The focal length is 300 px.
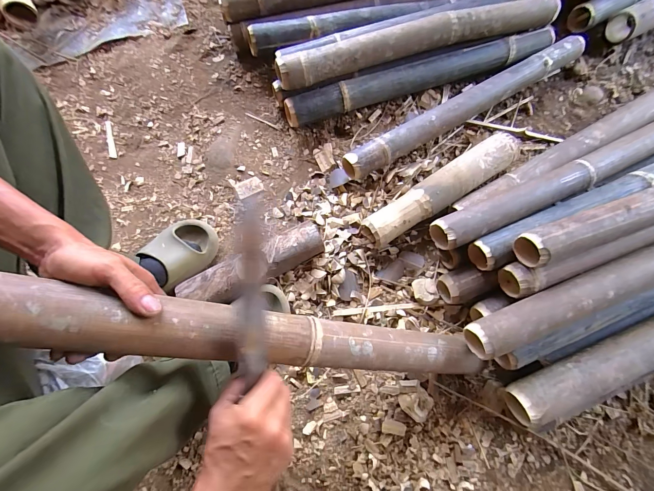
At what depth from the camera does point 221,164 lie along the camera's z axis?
2.086 ft

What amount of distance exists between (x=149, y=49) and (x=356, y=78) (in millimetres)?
521

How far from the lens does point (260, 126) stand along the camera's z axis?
0.684 metres

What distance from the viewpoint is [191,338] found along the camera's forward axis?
0.292 meters

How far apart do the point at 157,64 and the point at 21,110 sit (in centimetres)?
41.8

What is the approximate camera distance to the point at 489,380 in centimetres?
52.1

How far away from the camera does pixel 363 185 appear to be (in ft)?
2.047

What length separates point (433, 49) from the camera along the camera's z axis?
0.676 m

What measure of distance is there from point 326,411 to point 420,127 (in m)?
0.557

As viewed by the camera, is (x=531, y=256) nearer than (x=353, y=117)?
Yes

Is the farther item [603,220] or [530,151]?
[530,151]

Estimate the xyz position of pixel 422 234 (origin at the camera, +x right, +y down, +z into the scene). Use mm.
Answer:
(192, -22, 600)

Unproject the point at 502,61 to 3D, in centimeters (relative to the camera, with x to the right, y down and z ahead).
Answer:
(41.6, -43.6, 70.6)

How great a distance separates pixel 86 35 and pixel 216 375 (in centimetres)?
89.8

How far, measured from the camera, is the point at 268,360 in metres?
0.326

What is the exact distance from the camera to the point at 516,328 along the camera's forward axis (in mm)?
419

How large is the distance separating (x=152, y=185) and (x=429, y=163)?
58.8 centimetres

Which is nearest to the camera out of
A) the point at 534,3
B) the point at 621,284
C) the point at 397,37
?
the point at 621,284

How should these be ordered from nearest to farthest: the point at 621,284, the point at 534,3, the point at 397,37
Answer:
the point at 621,284 → the point at 397,37 → the point at 534,3

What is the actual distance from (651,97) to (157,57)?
1107mm

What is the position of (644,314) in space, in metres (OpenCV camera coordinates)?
(0.547, 0.118, 0.512)

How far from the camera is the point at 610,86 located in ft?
2.346
